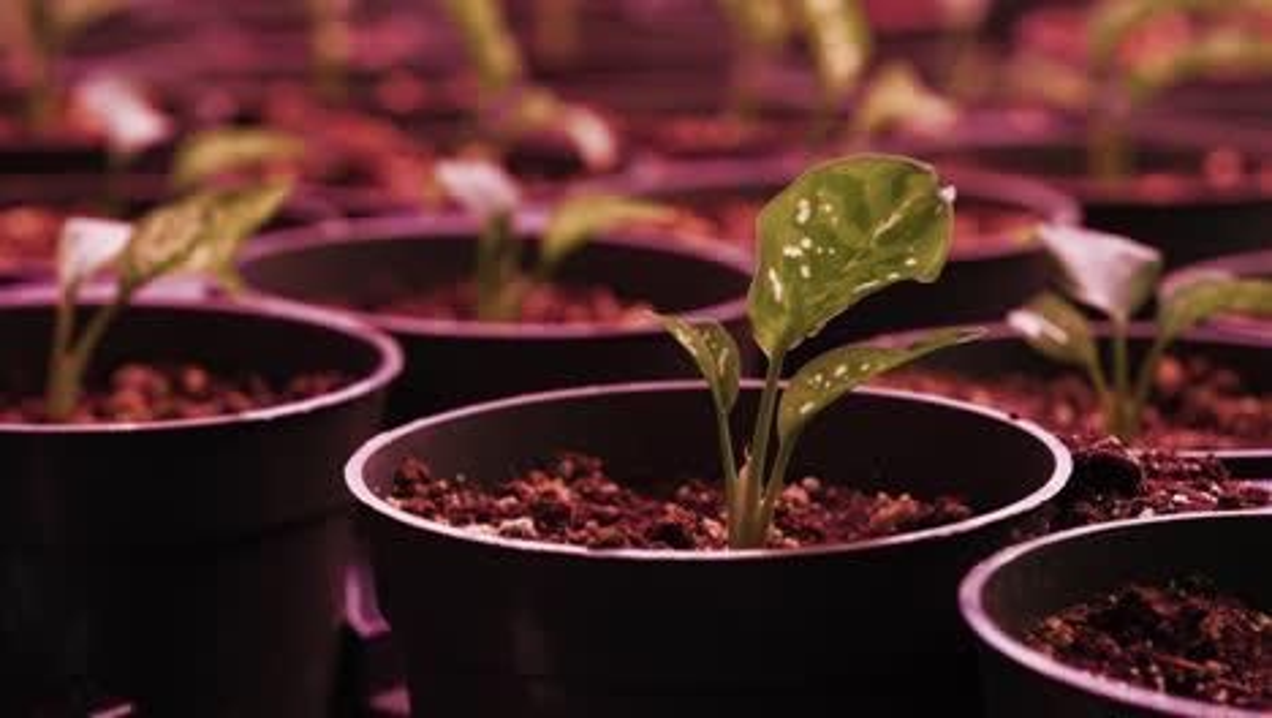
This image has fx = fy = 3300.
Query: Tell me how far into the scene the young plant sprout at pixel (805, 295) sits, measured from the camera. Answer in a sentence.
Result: That's 53.8 centimetres.
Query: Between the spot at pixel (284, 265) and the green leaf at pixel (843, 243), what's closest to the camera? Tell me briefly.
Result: the green leaf at pixel (843, 243)
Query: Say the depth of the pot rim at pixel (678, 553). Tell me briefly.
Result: Estimated at 51.4 centimetres.
